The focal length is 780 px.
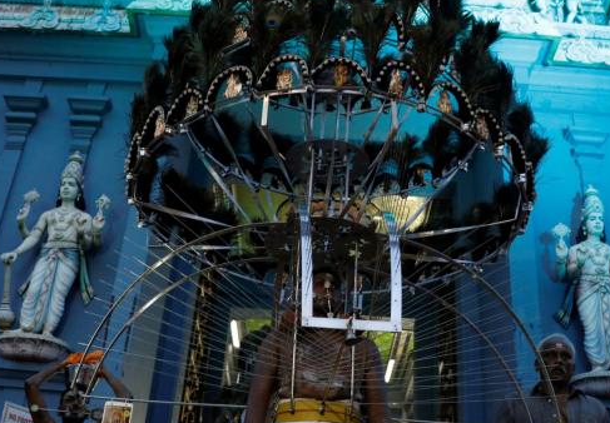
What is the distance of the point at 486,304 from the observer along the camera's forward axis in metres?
7.84

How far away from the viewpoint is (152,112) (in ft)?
16.1

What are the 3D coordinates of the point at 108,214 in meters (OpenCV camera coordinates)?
(-2.11, 0.03, 8.40)

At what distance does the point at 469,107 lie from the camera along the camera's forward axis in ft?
15.8

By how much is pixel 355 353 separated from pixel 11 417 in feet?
8.84

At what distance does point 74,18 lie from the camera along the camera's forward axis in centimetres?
964

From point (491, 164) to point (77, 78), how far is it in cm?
502

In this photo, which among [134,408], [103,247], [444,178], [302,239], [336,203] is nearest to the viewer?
[302,239]

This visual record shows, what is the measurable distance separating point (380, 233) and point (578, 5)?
6.74 meters

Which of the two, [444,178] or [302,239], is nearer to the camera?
[302,239]

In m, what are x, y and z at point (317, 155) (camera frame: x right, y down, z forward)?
(0.08, -0.35, 4.88)

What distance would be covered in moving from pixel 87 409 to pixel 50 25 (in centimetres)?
576

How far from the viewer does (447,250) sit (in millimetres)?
5678

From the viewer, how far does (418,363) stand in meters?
10.2

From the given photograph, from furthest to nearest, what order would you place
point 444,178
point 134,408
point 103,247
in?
1. point 103,247
2. point 134,408
3. point 444,178

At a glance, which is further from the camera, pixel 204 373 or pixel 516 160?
pixel 204 373

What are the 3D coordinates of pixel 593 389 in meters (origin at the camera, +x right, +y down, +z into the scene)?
(2.73, 1.69, 7.41)

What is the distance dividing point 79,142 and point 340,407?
636cm

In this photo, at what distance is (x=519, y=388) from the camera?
4.23 metres

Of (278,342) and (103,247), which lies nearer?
(278,342)

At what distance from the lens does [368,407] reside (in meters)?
3.73

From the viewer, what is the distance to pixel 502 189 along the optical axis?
541 cm

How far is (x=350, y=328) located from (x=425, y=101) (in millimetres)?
1893
